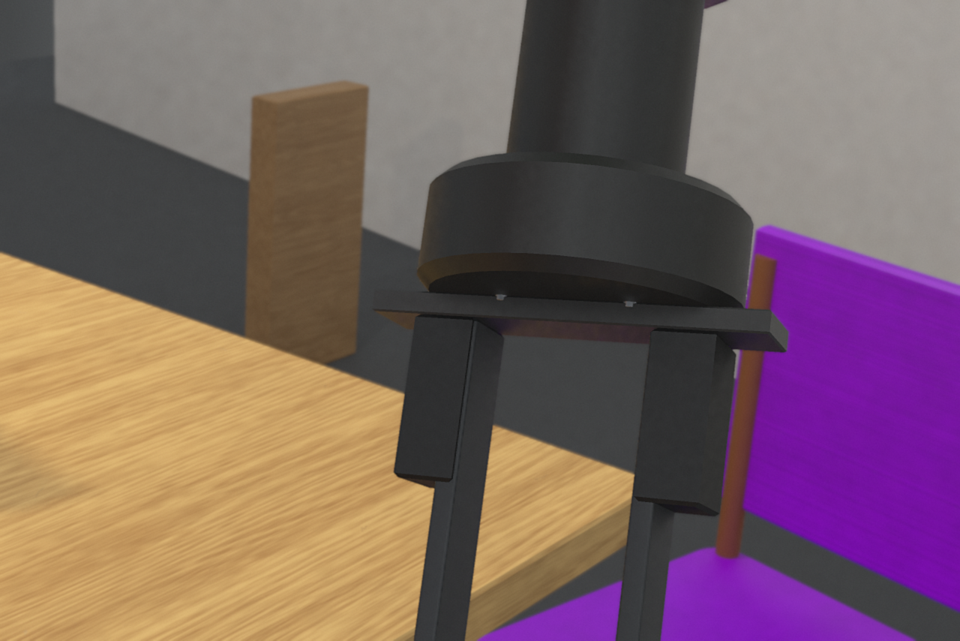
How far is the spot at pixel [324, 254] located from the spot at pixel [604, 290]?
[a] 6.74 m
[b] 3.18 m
b
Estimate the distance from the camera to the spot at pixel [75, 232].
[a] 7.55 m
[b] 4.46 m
b
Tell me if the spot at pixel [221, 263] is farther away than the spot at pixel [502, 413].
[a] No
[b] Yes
b
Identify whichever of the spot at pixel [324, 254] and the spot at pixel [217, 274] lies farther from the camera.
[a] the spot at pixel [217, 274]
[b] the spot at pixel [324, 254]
a
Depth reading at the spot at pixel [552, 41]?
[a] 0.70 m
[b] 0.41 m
b
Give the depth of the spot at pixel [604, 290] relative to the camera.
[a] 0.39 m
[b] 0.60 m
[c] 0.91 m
a
